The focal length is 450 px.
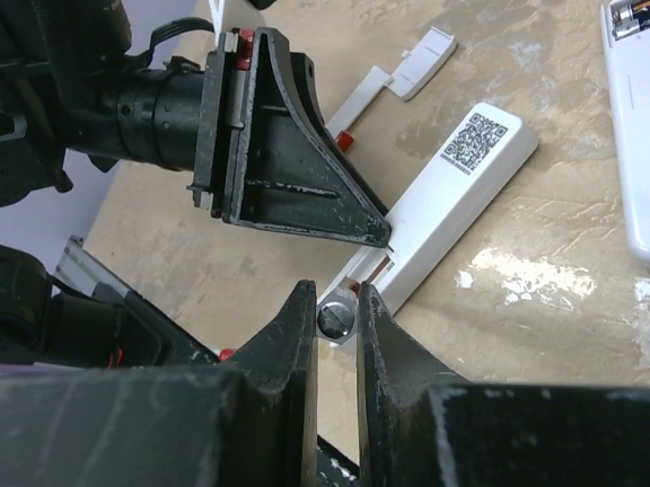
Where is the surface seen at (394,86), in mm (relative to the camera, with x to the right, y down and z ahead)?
(47, -107, 300)

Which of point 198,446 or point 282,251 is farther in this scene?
point 282,251

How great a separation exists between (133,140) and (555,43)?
23.6 centimetres

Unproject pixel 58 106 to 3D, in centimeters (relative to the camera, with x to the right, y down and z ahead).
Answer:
(-14.9, -7.7, 25.1)

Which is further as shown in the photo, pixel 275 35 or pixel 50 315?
pixel 50 315

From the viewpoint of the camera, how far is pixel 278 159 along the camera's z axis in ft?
0.76

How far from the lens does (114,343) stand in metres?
0.42

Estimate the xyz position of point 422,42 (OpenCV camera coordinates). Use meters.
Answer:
(0.066, -0.137, 0.297)

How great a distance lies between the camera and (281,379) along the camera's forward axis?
0.08m

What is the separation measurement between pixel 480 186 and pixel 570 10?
0.366 feet

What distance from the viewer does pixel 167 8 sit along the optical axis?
2.193ft

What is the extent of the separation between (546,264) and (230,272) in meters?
0.24

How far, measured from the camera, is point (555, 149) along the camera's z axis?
209mm

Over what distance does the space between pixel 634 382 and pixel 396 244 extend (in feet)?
0.39

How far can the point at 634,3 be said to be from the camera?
0.630 feet

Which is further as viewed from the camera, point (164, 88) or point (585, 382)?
point (164, 88)

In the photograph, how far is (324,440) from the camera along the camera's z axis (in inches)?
9.66

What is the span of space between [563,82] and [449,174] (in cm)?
7.4

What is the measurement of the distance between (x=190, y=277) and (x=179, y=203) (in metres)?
0.10

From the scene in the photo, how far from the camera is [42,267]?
0.39 m

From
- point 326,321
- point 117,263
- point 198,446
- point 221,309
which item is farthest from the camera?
point 117,263

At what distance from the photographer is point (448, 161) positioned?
0.738 ft

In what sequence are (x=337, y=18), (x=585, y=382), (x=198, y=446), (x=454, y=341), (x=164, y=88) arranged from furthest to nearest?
(x=337, y=18) → (x=164, y=88) → (x=454, y=341) → (x=585, y=382) → (x=198, y=446)
